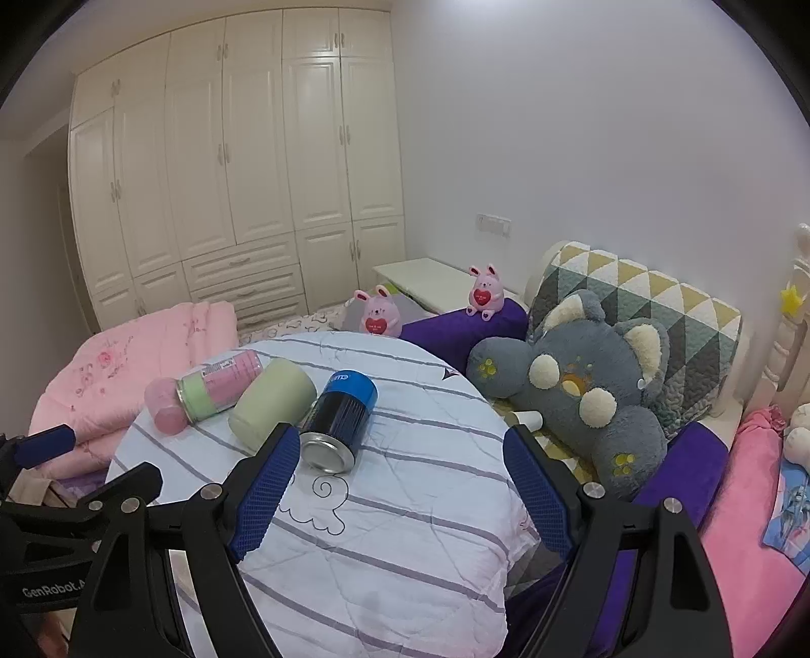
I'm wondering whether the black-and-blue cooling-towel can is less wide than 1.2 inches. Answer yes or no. No.
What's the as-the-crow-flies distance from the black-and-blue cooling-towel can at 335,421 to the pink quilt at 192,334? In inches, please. 44.2
